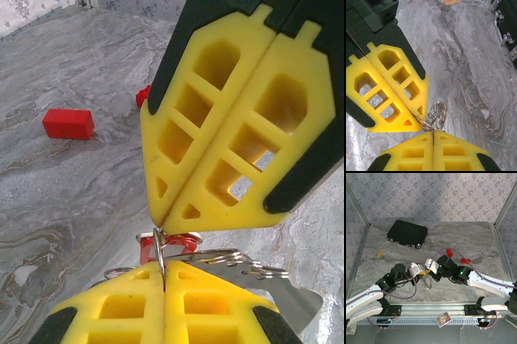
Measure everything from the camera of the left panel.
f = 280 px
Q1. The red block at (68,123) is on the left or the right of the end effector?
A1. The answer is left.

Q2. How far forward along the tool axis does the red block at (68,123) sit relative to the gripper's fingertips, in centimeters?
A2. Around 29.0 centimeters to go.

